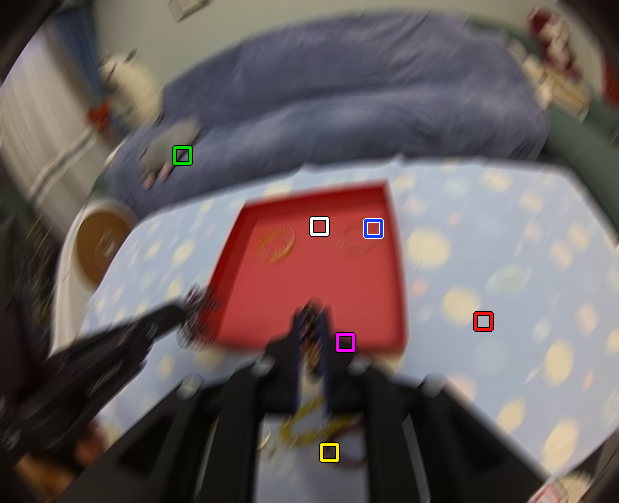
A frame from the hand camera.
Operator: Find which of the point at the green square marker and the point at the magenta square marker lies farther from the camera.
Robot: The point at the green square marker
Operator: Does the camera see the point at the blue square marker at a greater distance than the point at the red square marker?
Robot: Yes
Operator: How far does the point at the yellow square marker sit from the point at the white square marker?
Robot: 31.3 cm
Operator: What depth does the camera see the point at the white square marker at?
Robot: 37.7 cm
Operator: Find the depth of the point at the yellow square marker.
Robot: 18.1 cm
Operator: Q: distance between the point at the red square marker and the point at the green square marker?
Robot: 135.7 cm
